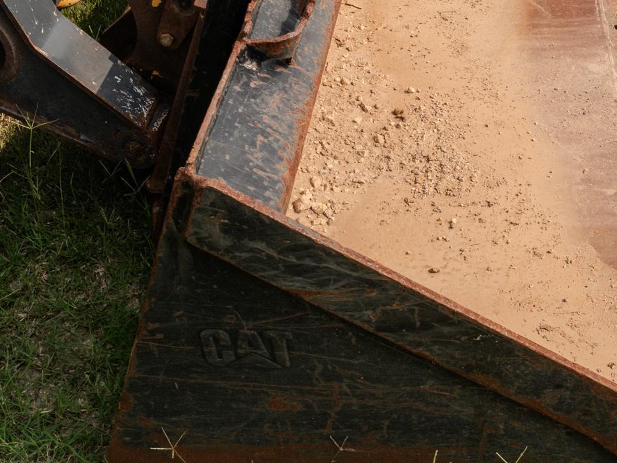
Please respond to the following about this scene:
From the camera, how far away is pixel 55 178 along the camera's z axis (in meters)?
2.50

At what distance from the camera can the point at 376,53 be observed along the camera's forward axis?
8.65 ft

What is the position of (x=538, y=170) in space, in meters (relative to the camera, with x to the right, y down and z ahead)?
(0.57, -0.15, 2.28)

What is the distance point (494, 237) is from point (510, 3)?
3.26 feet

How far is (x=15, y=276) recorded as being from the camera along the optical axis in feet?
7.82

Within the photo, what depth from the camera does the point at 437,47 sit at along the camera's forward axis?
2.65 meters

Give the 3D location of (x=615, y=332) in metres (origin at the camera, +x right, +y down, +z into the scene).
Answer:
(0.64, 0.21, 1.92)

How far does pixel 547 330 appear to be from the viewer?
1937mm

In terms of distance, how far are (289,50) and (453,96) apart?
0.95m

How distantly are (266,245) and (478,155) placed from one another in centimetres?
103

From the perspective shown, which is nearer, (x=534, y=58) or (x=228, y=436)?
(x=228, y=436)

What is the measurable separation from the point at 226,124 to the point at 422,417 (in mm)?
618

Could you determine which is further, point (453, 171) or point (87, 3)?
point (87, 3)

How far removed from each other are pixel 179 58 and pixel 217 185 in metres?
0.90

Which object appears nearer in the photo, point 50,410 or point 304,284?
point 304,284

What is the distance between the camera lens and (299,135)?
1.61 metres

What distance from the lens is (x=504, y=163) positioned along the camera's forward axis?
2.31 meters

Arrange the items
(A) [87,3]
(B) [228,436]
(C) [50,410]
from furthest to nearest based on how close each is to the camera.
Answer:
(A) [87,3], (C) [50,410], (B) [228,436]

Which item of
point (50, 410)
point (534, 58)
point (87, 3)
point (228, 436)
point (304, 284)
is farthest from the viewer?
point (87, 3)

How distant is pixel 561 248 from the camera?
6.89 feet

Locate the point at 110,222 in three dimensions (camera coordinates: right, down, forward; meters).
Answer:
(-0.49, -0.03, 2.41)

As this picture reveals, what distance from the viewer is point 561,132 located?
7.79 ft

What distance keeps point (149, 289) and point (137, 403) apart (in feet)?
0.91
